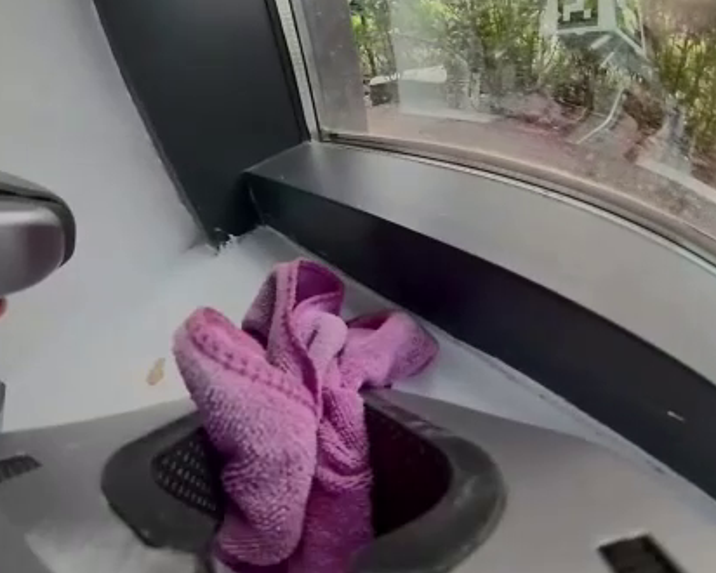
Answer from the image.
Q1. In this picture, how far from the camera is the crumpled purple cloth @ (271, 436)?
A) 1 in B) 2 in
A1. B

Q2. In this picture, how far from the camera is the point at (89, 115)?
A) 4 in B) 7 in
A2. A

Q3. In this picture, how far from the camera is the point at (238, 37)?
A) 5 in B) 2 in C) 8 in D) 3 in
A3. A

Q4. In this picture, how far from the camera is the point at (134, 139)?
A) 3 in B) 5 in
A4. B

